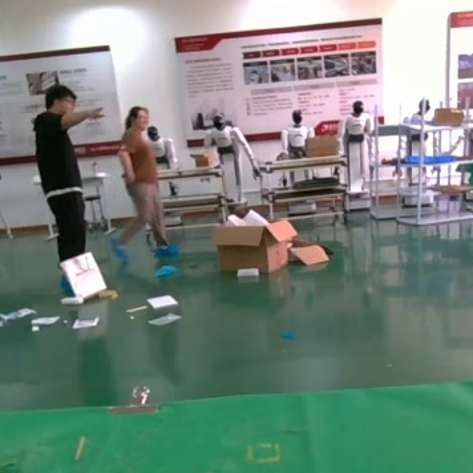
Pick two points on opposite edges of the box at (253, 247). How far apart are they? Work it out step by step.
True span: about 58.1 cm
Opposite edges: (219, 250), (286, 246)
Span in pixels = sqrt((286 - 219)^2 + (250 - 246)^2) = 67 px
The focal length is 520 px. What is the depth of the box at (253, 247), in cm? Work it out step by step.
Depth = focal length * true span / span in pixels = 520 * 58.1 / 67 = 450.9 cm
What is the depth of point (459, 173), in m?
6.611
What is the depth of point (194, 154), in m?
6.505
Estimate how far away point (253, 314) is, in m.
3.658
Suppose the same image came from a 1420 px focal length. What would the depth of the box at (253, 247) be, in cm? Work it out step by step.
Depth = focal length * true span / span in pixels = 1420 * 58.1 / 67 = 1231.4 cm
